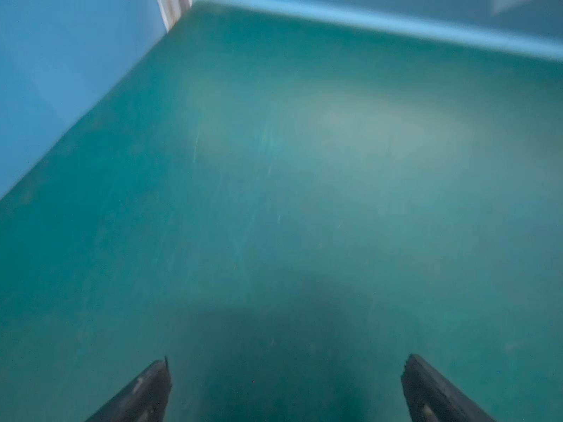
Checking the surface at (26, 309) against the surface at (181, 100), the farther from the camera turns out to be the surface at (181, 100).
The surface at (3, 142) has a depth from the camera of 20 cm.
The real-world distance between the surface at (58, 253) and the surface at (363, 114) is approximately 26 cm.
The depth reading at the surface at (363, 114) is 24 cm.
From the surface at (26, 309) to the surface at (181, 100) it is 19 cm.
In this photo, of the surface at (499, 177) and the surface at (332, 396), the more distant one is the surface at (499, 177).
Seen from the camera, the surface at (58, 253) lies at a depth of 15 cm.
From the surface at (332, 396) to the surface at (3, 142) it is 30 cm.
